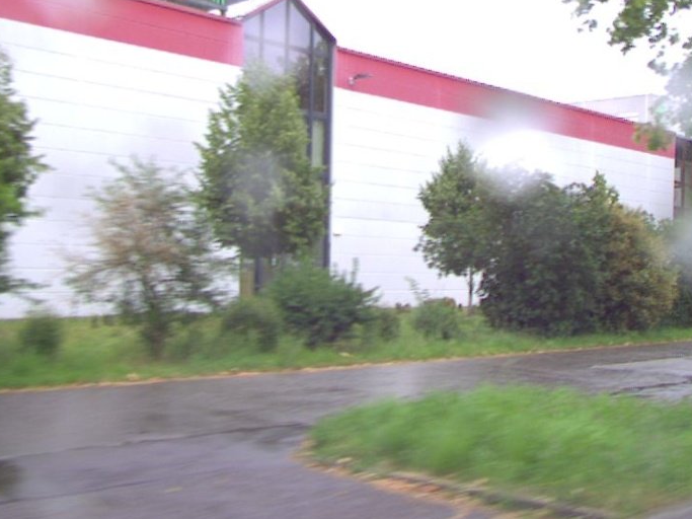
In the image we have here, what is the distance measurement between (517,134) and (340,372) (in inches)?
1213

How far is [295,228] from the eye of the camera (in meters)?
24.9

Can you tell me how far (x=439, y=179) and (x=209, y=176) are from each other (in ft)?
29.3

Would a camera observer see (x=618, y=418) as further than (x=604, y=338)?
No

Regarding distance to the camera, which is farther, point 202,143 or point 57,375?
point 202,143

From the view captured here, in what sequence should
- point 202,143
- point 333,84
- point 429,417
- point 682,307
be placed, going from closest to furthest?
point 429,417 < point 682,307 < point 202,143 < point 333,84

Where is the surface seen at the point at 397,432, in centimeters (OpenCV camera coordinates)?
(42, 133, 804)

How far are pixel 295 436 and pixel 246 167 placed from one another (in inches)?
655

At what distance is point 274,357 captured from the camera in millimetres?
14518

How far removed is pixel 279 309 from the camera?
16131 mm

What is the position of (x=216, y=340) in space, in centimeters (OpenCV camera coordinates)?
(-196, 118, 1526)

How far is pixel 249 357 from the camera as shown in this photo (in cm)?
1447

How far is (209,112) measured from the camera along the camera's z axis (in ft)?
102

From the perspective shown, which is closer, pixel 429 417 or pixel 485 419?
pixel 485 419

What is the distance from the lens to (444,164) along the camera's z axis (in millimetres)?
32373

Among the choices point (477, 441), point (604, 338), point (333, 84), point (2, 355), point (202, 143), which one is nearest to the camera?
point (477, 441)

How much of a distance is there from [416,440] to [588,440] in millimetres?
1339

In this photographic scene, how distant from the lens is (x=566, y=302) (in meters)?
21.0

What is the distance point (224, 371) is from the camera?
1370 centimetres

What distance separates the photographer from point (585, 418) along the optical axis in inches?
334

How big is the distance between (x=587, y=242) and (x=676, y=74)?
384 centimetres

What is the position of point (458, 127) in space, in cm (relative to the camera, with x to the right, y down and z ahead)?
(450, -506, 4030)

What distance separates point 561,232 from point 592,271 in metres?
1.02
